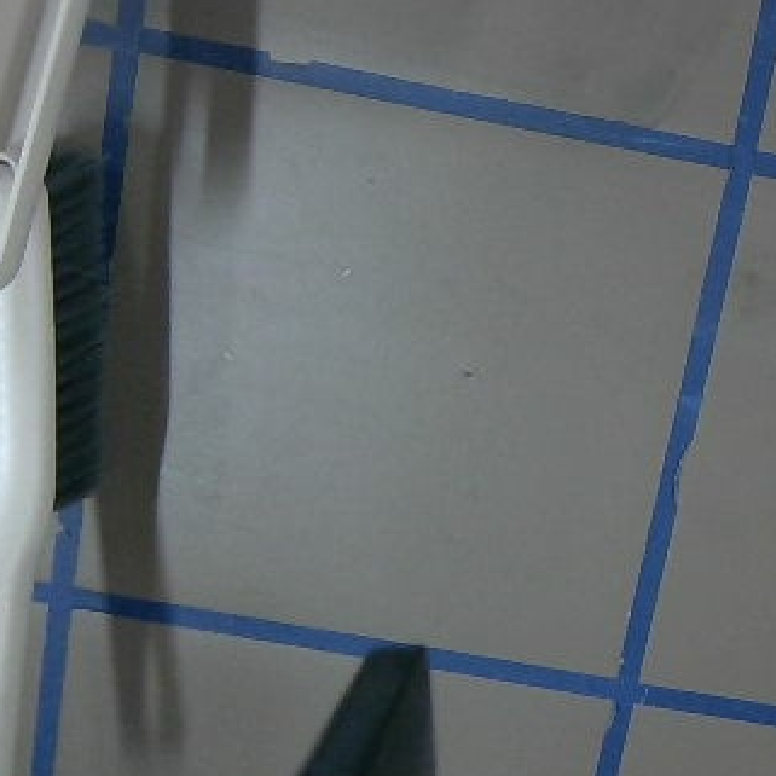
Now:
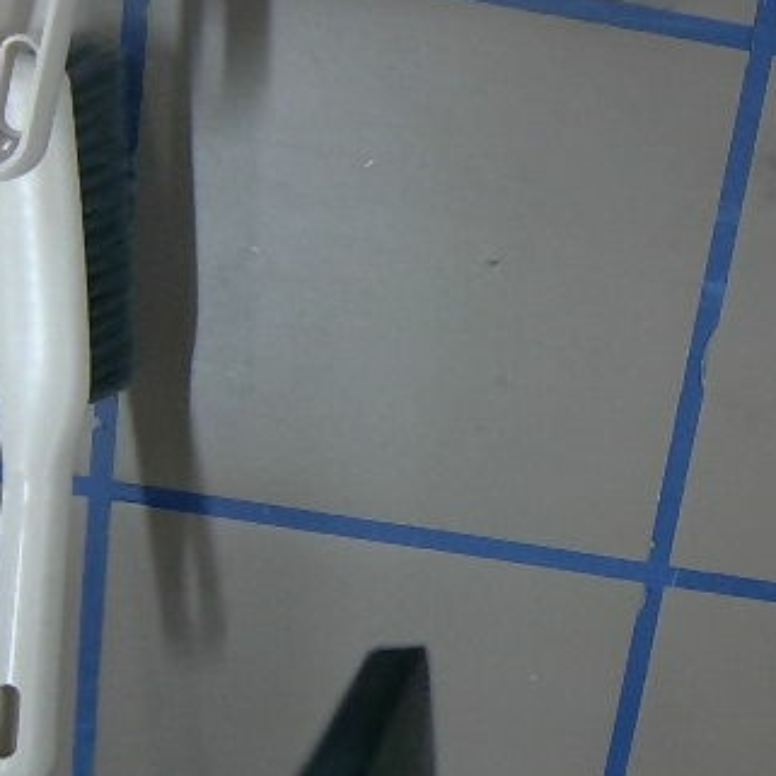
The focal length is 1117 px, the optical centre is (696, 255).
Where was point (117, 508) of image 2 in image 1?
[78, 616]
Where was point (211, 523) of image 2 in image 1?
[173, 632]
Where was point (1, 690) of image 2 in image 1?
out of view
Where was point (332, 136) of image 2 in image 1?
[310, 246]
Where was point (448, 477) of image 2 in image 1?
[417, 589]
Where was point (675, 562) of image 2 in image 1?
[645, 679]
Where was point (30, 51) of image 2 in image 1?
[7, 169]
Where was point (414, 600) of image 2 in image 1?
hidden
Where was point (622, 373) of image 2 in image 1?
[596, 487]
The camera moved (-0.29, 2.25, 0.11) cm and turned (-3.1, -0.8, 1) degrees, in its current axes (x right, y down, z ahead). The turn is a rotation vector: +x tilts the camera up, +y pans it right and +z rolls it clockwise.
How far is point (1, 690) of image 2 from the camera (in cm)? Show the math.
In image 1: out of view, so can't triangulate
Estimated depth ≈ 41.1 cm
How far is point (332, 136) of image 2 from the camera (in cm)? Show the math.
In image 1: (310, 246)
Lens distortion: small
Without the rotation = (310, 246) rotated by (3.1, 0.8, -1) degrees = (326, 192)
Disparity in y = 192 - 136 = 56 px
Pixels from centre = 192 - 255 = -63 px
Depth = (focal length × move down - pixels from centre × move ahead) / disparity = (1117 × 2.25 - (-63) × 0.11) / 56 = (2513.25 - (-6.93)) / 56 = 2520.18 / 56 = 45.0 cm
